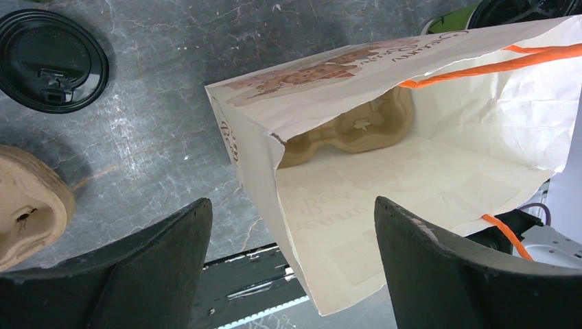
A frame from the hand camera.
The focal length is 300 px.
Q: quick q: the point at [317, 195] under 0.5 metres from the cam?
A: Yep.
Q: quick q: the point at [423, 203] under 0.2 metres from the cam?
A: Nope.
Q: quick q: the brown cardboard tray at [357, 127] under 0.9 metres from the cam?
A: Yep.
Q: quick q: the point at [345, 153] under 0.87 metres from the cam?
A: Yep.
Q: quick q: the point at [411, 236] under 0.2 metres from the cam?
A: Yep.
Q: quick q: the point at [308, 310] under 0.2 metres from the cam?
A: Nope.
